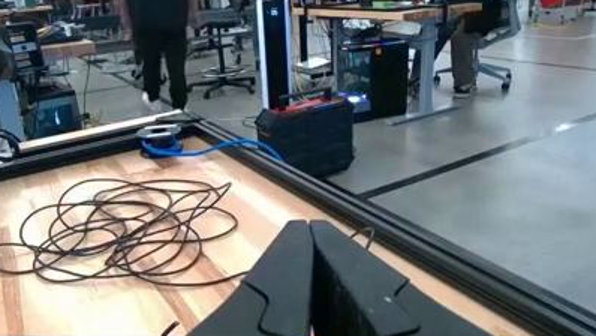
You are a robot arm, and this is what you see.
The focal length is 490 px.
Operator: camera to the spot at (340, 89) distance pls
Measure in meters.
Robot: Depth: 3.68 metres.
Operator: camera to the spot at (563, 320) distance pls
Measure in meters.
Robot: Depth: 0.34 metres.
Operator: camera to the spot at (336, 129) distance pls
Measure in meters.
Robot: Depth: 2.56 metres.
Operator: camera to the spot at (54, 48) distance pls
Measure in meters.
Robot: Depth: 1.88 metres.
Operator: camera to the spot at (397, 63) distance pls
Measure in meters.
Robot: Depth: 3.39 metres.
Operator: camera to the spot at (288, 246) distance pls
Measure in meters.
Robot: Depth: 0.09 metres.
